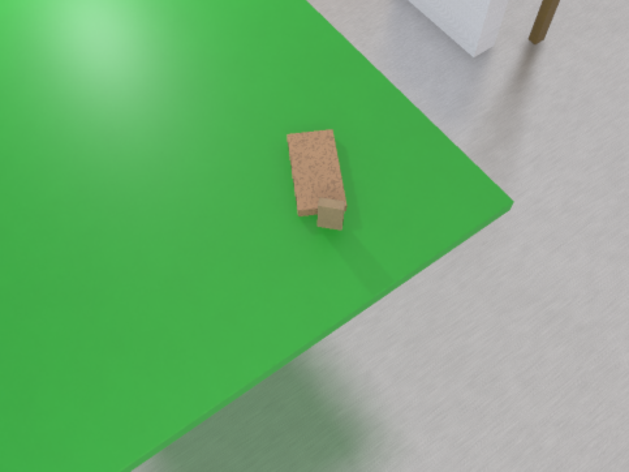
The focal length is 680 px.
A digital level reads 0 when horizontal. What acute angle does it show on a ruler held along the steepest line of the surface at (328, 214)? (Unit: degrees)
89
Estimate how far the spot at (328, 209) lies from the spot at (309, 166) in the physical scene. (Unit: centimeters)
11
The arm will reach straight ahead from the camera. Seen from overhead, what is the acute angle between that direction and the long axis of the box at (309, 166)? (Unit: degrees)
8
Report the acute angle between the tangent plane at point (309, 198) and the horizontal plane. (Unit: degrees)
0
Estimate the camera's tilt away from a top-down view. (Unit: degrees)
29
